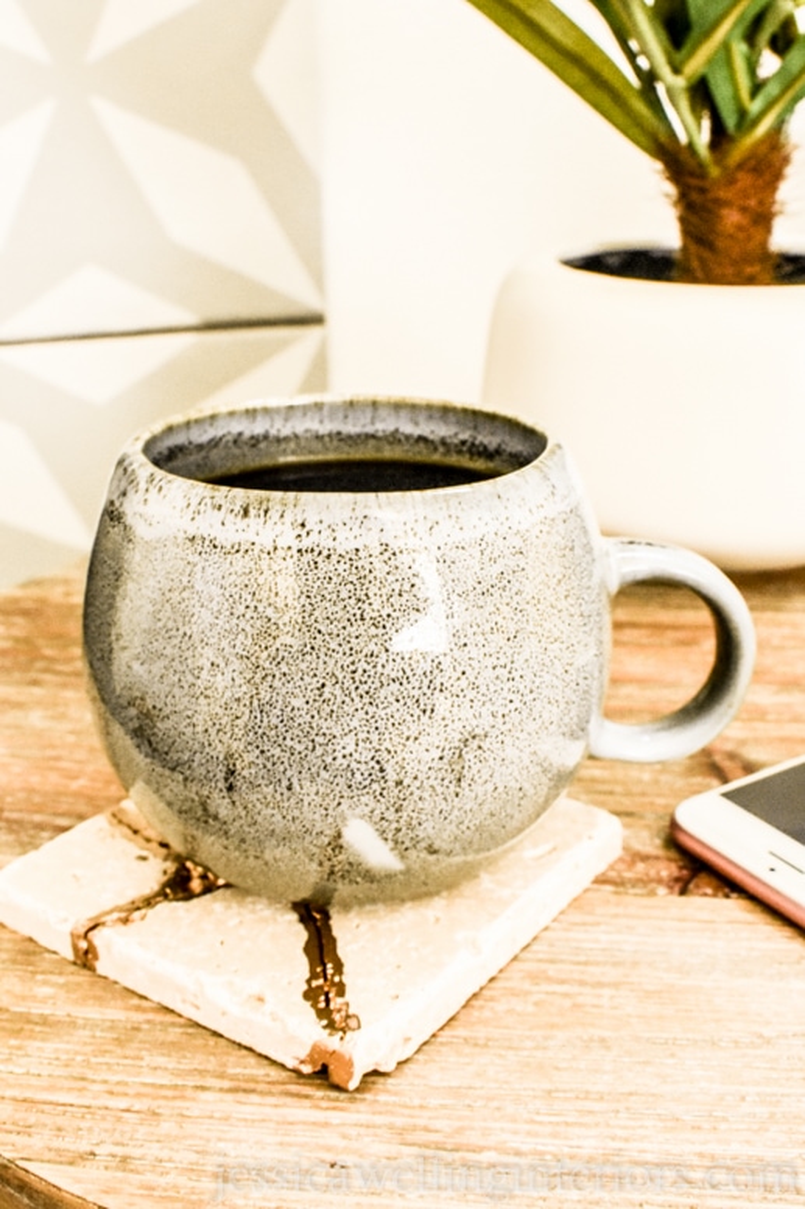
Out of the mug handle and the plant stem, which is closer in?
the mug handle

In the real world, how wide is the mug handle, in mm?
32 mm wide.

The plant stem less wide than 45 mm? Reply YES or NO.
YES

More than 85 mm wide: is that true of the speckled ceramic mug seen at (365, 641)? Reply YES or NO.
YES

